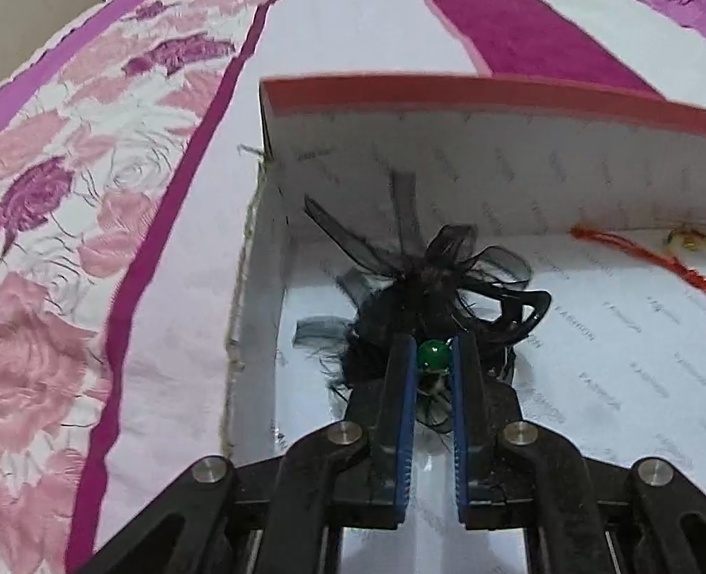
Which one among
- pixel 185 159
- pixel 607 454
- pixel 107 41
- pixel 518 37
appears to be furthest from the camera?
pixel 107 41

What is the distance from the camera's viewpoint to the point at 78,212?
0.216m

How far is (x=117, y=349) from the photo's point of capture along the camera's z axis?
0.172 metres

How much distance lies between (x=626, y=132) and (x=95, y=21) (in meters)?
0.766

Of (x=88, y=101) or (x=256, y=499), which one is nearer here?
(x=256, y=499)

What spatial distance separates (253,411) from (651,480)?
4.37 inches

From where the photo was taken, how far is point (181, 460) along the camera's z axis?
0.147m

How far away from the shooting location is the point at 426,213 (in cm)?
19.4

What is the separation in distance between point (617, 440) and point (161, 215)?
23.8 centimetres

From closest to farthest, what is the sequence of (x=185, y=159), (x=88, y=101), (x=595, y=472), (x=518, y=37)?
(x=595, y=472)
(x=185, y=159)
(x=88, y=101)
(x=518, y=37)

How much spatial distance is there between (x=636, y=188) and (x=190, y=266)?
8.79 inches

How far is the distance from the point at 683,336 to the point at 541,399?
0.277 ft

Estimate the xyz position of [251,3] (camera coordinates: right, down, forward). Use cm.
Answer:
(-14.5, -34.6, 45.5)

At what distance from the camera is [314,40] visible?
364 millimetres

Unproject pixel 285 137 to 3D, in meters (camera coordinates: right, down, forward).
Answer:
(-0.027, -0.056, 0.158)

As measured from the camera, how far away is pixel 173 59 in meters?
0.346

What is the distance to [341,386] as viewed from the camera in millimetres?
163

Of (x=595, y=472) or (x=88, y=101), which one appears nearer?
(x=595, y=472)

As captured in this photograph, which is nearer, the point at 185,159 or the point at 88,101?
the point at 185,159

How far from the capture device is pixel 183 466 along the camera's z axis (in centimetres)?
14.6

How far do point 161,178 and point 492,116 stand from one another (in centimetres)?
18.7

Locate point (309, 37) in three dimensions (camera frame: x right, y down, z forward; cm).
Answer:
(-5.0, -23.4, 36.6)

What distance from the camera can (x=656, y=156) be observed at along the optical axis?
161 mm
